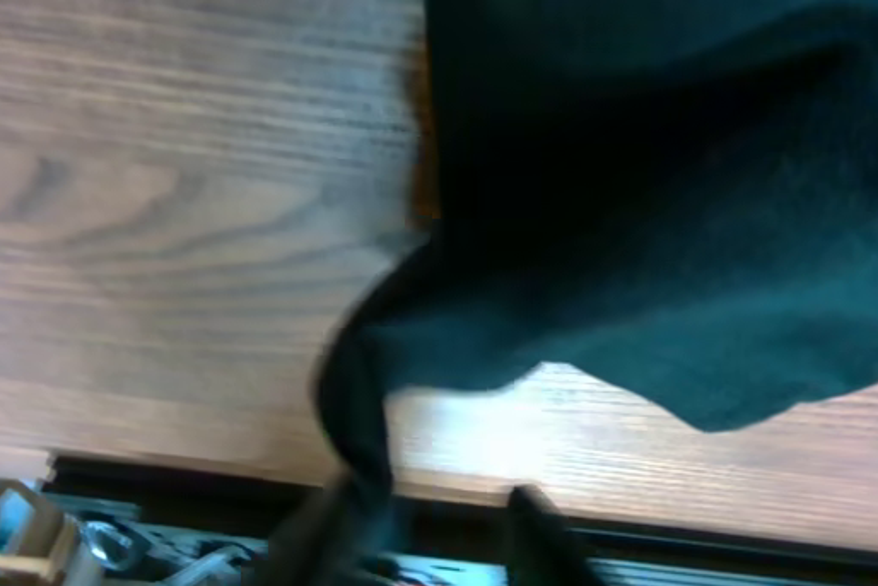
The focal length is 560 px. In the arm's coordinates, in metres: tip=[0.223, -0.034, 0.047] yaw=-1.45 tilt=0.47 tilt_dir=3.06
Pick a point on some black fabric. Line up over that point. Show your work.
Black fabric: pixel (702, 240)
Going straight down, the gripper lands at: (453, 292)
Gap right in the image ≈ 0.046 m
Gap up in the image ≈ 0.022 m
Image right, in the arm's axes = (cos(yaw), sin(yaw)) = (cos(-1.45), sin(-1.45)) = (0.121, -0.993)
Image up, in the arm's axes = (-sin(yaw), cos(yaw)) = (0.993, 0.121)
Move = gap right × image right + gap up × image up = 0.046 × (0.121, -0.993) + 0.022 × (0.993, 0.121) = (0.027, -0.043) m
Target = tip + move = (0.223, -0.034) + (0.027, -0.043) = (0.250, -0.077) m
Distance to move = √(0.027² + (-0.043)²) = 0.051 m
Lined up already (within 0.02 m)? 0.051 ≥ 0.02, so no
